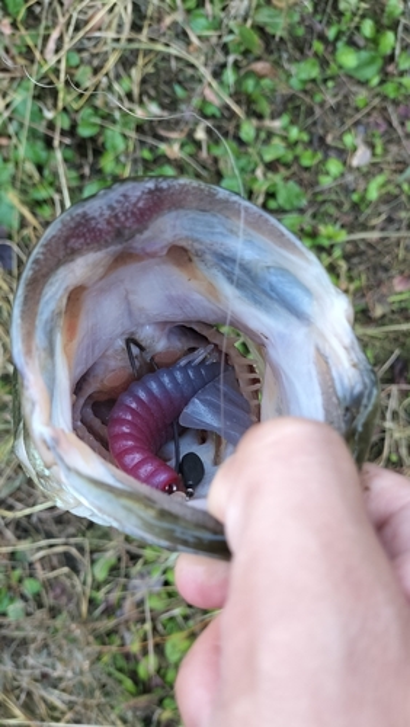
[INFO] the ribbed worm lure at pixel (154, 419) ↔ the spot at (130, 559) distance (mm): 188
[INFO] the ribbed worm lure at pixel (154, 419) camera distance (mm): 375
[INFO] the spot at (183, 308) compared to the spot at (159, 183), nearer: spot at (159, 183)
[INFO] est. distance the spot at (183, 308) to the spot at (109, 295) (mm): 26
[INFO] farther from lens, the spot at (109, 295) or the spot at (130, 559): spot at (130, 559)
